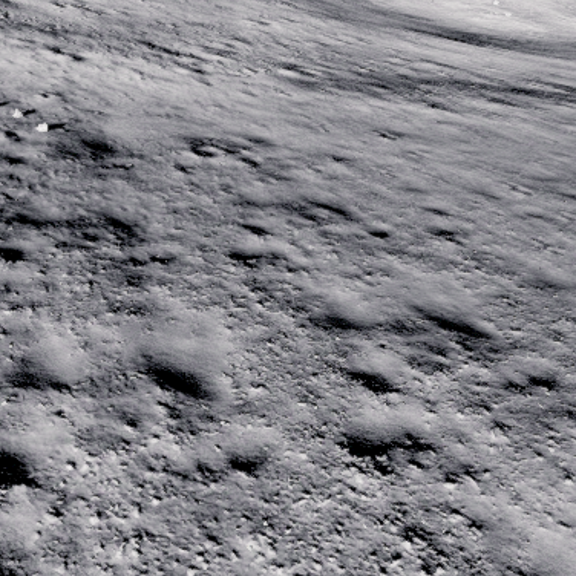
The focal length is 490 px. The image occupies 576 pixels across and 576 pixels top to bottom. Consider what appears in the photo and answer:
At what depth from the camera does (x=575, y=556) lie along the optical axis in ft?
14.7

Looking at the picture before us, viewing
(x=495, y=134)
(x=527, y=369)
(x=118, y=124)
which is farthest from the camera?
(x=495, y=134)

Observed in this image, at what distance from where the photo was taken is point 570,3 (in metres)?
64.0

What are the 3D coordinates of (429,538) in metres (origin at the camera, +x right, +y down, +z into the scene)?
(1.30, 2.32, 4.45)

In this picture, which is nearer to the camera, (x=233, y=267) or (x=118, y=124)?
(x=233, y=267)

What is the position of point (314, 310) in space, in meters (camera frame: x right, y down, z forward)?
(0.38, 0.35, 7.25)

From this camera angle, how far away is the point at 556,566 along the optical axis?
4.38 metres

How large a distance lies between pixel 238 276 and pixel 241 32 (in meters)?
23.9

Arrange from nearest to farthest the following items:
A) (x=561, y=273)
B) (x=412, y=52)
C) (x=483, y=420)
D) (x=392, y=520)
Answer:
(x=392, y=520) → (x=483, y=420) → (x=561, y=273) → (x=412, y=52)

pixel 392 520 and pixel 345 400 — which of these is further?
pixel 345 400

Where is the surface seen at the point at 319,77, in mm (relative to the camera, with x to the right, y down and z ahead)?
(1266, -8699, 20952)

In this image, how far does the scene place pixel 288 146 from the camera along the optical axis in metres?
13.4

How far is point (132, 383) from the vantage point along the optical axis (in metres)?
5.62

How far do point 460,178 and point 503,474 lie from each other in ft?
29.8

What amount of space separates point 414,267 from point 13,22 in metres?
23.4

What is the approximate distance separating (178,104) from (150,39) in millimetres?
10288

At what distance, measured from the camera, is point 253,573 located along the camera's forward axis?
399 cm

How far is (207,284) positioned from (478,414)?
13.7 ft

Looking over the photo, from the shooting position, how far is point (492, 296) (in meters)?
8.12

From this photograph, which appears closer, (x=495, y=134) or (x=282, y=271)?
(x=282, y=271)

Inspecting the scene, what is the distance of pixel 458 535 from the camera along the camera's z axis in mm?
4511

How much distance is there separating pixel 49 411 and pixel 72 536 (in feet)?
5.03

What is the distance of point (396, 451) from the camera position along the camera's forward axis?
525 cm
